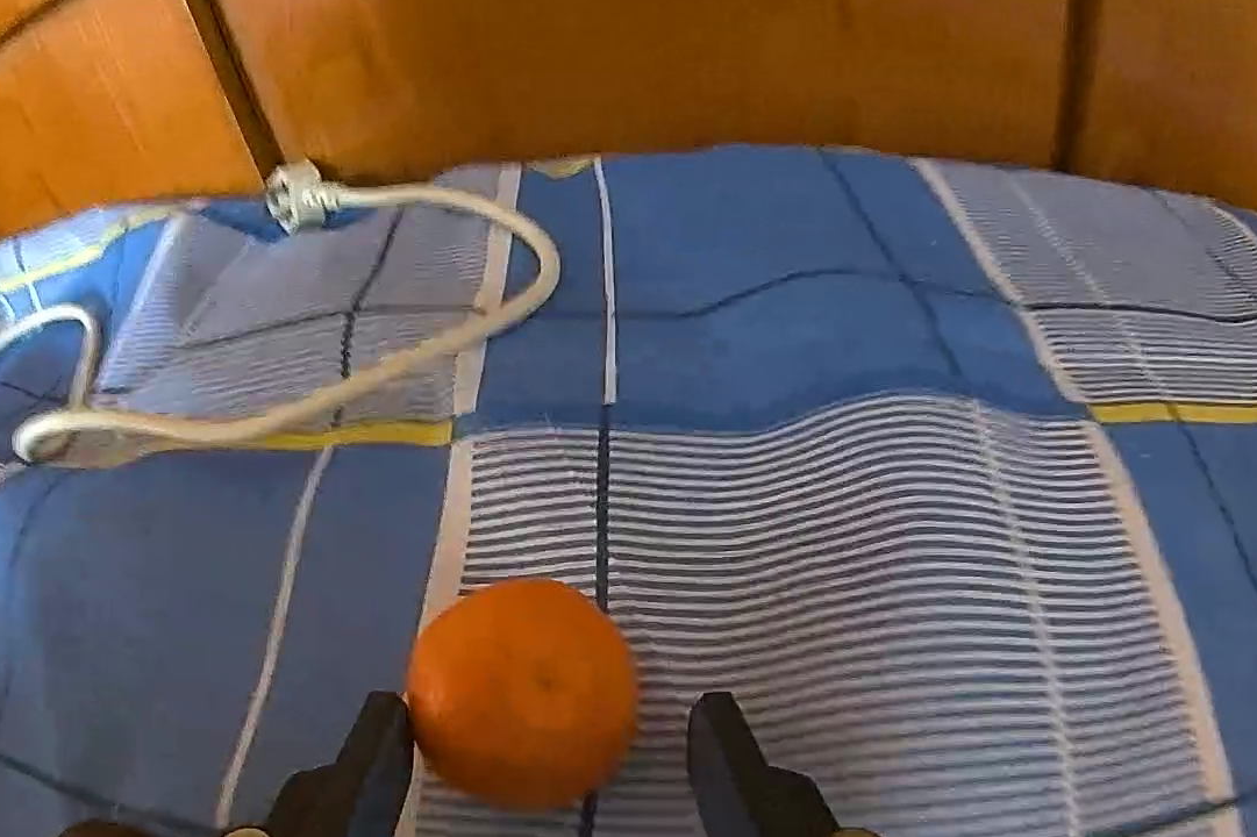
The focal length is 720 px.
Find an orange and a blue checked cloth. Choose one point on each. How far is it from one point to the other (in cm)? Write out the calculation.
Orange: pixel (521, 679), depth ≈ 10.8 cm
Blue checked cloth: pixel (1071, 521), depth ≈ 13.0 cm
Gap in the image plane ≈ 12.5 cm
Depth gap = 13.0 - 10.8 = 2.2 cm
Total distance = sqrt(gap in the image plane^2 + depth gap^2) = sqrt(12.5^2 + 2.2^2) = 12.7 cm
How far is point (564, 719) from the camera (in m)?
0.108
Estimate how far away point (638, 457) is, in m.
0.165
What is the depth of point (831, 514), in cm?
14.4
